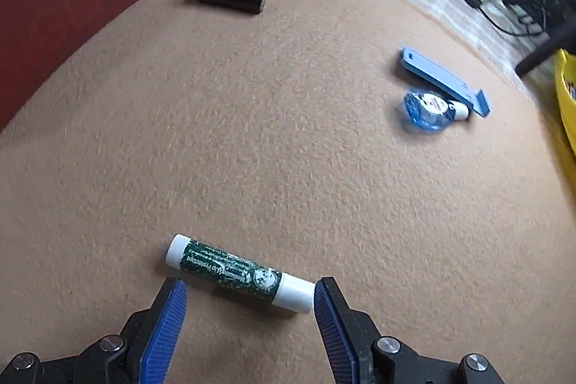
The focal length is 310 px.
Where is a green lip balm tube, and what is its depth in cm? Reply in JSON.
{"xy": [293, 294], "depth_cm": 13.2}
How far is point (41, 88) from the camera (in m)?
0.174
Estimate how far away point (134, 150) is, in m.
0.164
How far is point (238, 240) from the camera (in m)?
0.153
